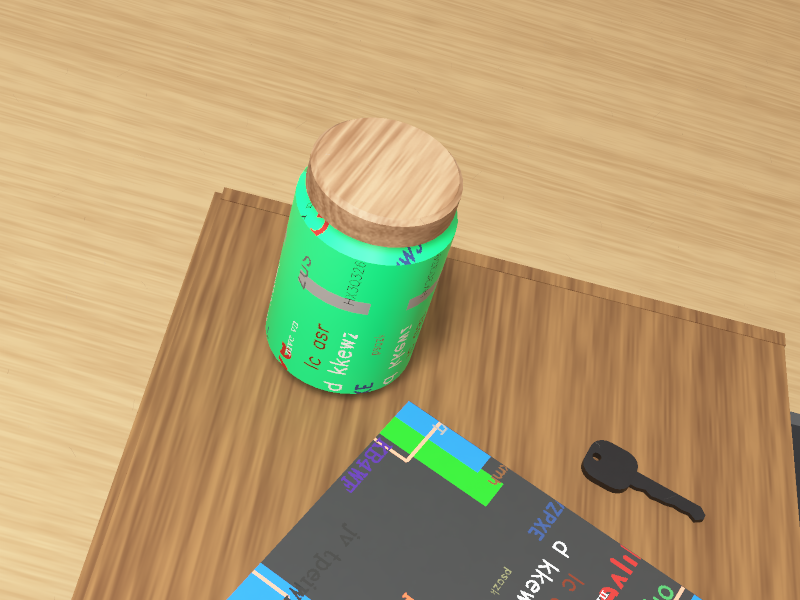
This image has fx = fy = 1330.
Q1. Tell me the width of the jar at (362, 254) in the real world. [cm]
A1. 6.2 centimetres

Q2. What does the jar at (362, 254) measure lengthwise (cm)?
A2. 11.4 centimetres

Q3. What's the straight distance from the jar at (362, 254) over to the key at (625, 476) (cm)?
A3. 15.6 centimetres

